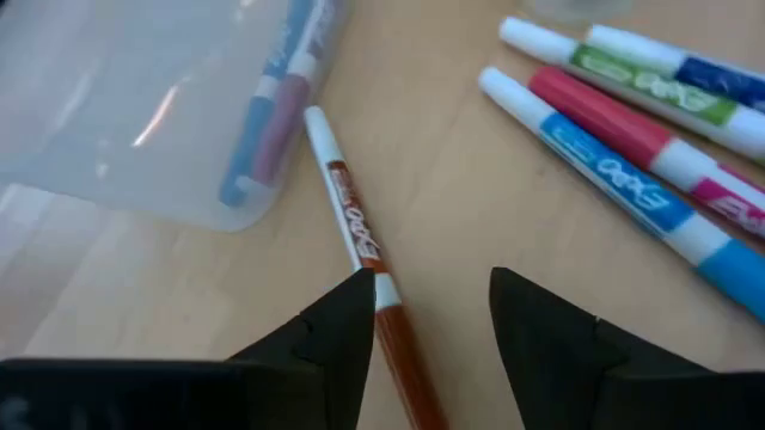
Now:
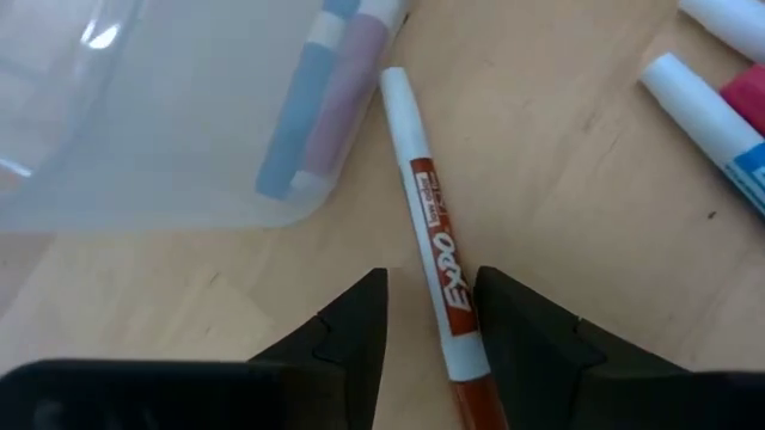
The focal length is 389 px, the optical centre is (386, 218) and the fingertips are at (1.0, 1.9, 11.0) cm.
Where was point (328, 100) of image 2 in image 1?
[267, 134]
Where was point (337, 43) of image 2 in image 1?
[274, 95]
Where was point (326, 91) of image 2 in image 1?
[267, 128]
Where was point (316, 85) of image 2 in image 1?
[258, 124]
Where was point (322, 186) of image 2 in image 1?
[267, 195]
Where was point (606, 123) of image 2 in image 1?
[462, 121]
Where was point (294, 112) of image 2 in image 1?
[244, 144]
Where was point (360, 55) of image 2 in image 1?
[290, 102]
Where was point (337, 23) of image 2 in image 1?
[274, 82]
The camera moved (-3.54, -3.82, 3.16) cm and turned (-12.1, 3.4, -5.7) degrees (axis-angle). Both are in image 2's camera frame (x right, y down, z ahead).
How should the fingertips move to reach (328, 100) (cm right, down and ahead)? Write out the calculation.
Same point in image 1: (267, 134)
Lens distortion: small
With the camera's turn undone = (267, 134) rotated by (12.1, -3.4, 5.7) degrees = (245, 26)
Shift in x = 245 - 328 = -83 px
Pixels from centre = 245 - 386 = -141 px
Depth = (focal length * move right - pixels from centre * move ahead) / shift = (389 * (-3.54) - (-141) * 3.16) / (-83) = (-1377.06 - (-445.56)) / (-83) = -931.5 / (-83) = 11.2 cm
Right of the camera = (x - centre x) * depth / focal length = (328 - 386) * 11.2 / 389 = -1.7 cm
Down from the camera = (y - centre y) * depth / focal length = (100 - 218) * 11.2 / 389 = -3.4 cm
From the fingertips = (right, down, depth) - fingertips = (-1.7, -3.4, 11.2) - (1.0, 1.9, 11.0) = (-2.7, -5.3, 0.2) cm
If I closed now, would that point be between the fingertips? no
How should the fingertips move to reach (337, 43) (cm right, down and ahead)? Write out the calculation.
Same point in image 1: (274, 95)
Lens distortion: small
With the camera's turn undone = (274, 95) rotated by (12.1, -3.4, 5.7) degrees = (254, -21)
Shift in x = 254 - 337 = -83 px
Pixels from centre = 254 - 386 = -132 px
Depth = (focal length * move right - pixels from centre * move ahead) / shift = (389 * (-3.54) - (-132) * 3.16) / (-83) = (-1377.06 - (-417.12)) / (-83) = -959.94 / (-83) = 11.6 cm
Right of the camera = (x - centre x) * depth / focal length = (337 - 386) * 11.6 / 389 = -1.5 cm
Down from the camera = (y - centre y) * depth / focal length = (43 - 218) * 11.6 / 389 = -5.2 cm
From the fingertips = (right, down, depth) - fingertips = (-1.5, -5.2, 11.6) - (1.0, 1.9, 11.0) = (-2.5, -7.1, 0.6) cm
If I closed now, would that point be between the fingertips? no
